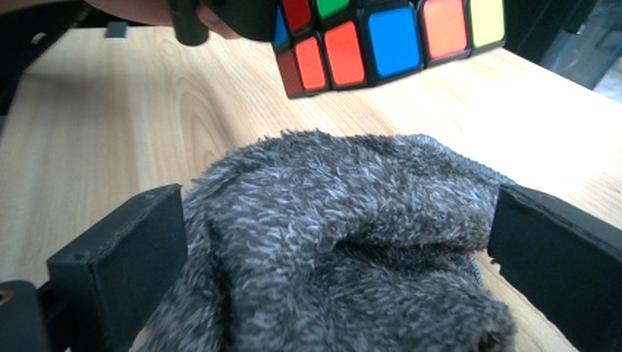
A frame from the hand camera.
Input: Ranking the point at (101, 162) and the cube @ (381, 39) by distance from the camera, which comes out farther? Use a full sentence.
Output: As for the point at (101, 162) and the cube @ (381, 39), the farther away is the point at (101, 162).
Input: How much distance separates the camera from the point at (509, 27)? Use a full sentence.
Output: Relative to the camera, the point at (509, 27) sits at a depth of 1156 mm.
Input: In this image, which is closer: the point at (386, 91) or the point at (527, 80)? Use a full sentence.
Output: Between the point at (386, 91) and the point at (527, 80), the one more in the foreground is the point at (386, 91).
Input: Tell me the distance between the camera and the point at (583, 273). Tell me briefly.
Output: The point at (583, 273) sits 65 mm from the camera.
